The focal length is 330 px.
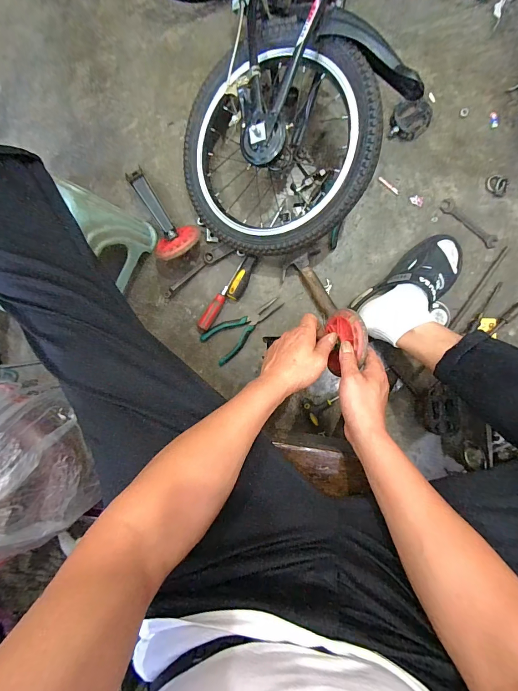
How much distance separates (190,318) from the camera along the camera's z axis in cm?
72.9

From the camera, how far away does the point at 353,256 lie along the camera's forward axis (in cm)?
71.3

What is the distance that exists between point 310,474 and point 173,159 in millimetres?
689

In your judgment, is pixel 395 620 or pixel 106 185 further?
pixel 106 185

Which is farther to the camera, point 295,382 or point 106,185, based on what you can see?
point 106,185

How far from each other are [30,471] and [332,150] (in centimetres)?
79.6

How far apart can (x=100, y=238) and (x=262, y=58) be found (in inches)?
16.89

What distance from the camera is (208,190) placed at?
670 mm

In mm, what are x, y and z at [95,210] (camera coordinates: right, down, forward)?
(-263, -217, 525)

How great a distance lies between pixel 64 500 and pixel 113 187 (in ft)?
2.050

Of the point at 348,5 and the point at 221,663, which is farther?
the point at 348,5

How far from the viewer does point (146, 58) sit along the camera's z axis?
2.274 feet

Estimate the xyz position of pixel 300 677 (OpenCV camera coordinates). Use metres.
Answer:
(0.030, 0.242, 0.237)

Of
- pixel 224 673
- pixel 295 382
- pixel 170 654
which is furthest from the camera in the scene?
pixel 295 382

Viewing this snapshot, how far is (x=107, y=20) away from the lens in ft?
2.283

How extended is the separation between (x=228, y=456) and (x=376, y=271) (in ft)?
1.782

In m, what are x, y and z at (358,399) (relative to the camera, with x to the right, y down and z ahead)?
(0.127, 0.069, 0.419)

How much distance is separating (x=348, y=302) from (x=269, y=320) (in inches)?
7.05

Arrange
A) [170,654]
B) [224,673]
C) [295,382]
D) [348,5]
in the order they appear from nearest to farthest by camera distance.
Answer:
[224,673] → [170,654] → [295,382] → [348,5]

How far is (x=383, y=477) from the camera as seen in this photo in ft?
1.208

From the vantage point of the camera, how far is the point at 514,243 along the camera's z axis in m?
0.705

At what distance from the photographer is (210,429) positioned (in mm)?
366

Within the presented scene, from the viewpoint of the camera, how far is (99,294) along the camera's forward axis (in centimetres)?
44.3
